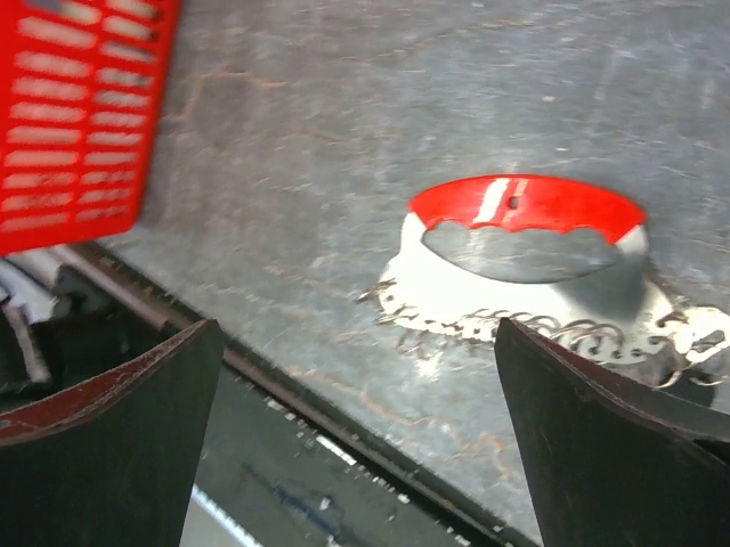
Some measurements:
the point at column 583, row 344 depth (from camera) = 245 mm
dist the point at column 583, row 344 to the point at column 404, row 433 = 122 mm
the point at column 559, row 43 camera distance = 236 mm
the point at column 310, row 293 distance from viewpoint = 330 mm
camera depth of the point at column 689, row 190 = 216 mm
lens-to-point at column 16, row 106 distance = 286 mm
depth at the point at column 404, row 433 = 305 mm
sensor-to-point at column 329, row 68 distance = 303 mm
